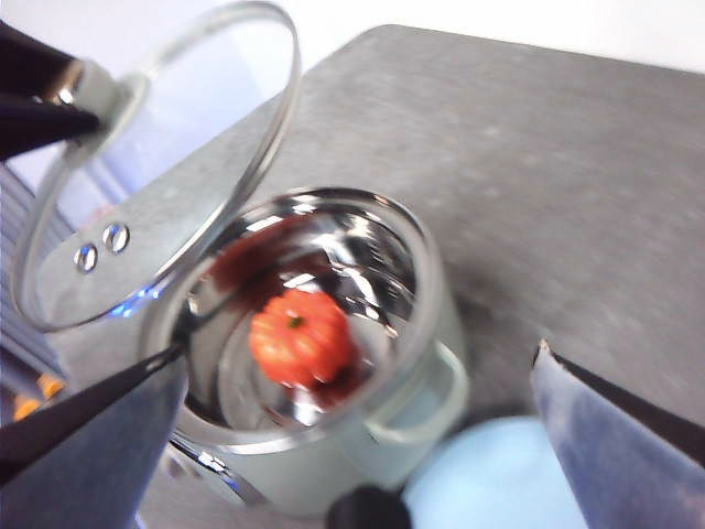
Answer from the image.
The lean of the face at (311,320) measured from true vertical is 71°.
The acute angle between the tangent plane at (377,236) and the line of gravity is 16°.
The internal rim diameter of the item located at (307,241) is 21 cm.
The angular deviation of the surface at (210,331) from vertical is 2°.
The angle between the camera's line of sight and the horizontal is 45°.
